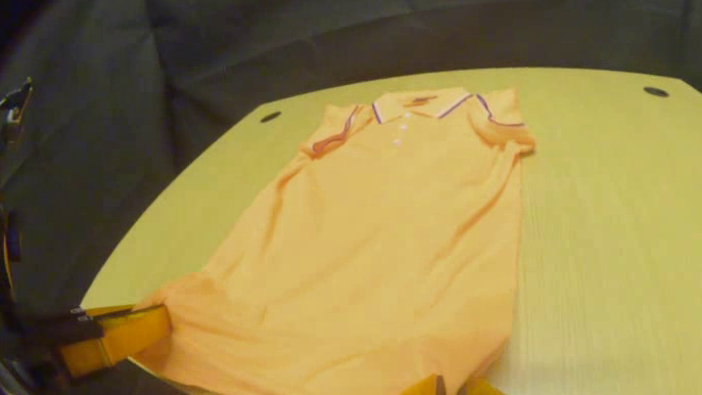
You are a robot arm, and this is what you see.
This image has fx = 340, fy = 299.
Tell me the distance from the viewpoint to the table near (671, 252). 16.9 cm
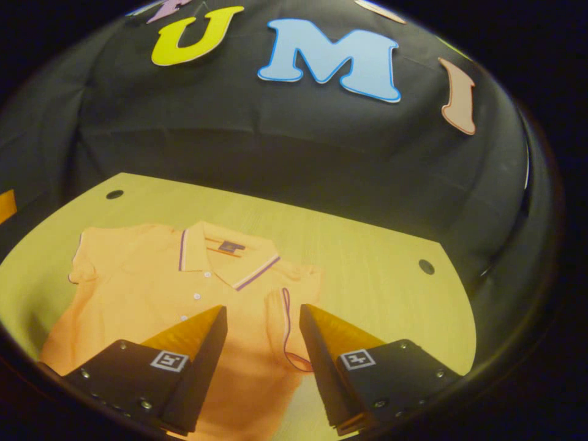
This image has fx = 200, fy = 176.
Tell me the distance from the viewpoint to the pale wooden bench near (361, 256). 37.5 cm
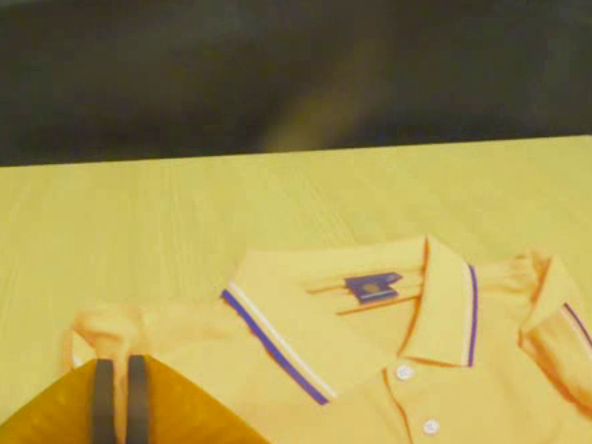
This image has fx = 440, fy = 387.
Tell me the distance from the viewpoint to the striped collar near (346, 306). 26.9 cm
